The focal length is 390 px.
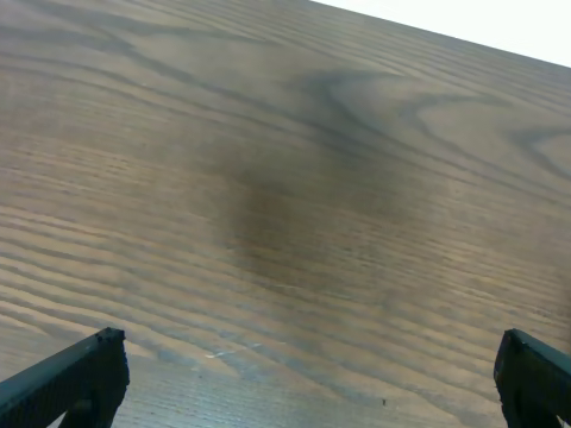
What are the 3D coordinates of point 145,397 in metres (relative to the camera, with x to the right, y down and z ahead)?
(-0.095, 0.125, 0.266)

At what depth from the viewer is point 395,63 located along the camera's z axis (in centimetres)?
36.9

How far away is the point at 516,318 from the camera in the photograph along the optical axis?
29.6 centimetres

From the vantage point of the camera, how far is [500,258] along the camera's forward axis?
1.021 feet

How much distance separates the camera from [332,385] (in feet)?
0.90

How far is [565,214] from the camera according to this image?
327 mm

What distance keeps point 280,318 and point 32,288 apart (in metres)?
0.18

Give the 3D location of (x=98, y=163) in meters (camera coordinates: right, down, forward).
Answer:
(-0.150, -0.041, 0.319)

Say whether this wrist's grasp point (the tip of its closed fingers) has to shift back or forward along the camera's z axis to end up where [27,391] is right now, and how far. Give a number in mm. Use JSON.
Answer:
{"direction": "back", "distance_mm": 27}

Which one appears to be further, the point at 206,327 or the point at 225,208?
the point at 225,208

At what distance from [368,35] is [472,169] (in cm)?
16.7

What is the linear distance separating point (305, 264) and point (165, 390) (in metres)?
0.13

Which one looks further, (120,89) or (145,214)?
(120,89)

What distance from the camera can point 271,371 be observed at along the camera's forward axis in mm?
275

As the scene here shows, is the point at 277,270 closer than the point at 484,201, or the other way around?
the point at 277,270

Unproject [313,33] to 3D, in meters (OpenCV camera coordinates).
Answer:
(0.028, -0.175, 0.374)

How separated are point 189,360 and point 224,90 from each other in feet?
0.74

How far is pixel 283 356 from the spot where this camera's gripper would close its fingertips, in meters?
0.20

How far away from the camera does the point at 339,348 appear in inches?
11.11

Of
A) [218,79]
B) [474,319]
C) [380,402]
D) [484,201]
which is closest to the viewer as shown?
[380,402]

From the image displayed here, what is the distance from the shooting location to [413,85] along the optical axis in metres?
0.36

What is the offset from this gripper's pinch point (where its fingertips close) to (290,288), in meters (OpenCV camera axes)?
(0.000, 0.023, 0.199)

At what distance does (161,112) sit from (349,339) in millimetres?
243

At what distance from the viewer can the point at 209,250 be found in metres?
0.30

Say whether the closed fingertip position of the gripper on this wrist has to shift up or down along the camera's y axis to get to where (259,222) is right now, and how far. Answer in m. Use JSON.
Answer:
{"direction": "up", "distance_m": 0.027}

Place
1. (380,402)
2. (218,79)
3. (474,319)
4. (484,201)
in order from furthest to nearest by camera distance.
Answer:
(218,79)
(484,201)
(474,319)
(380,402)

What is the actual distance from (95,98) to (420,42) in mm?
309
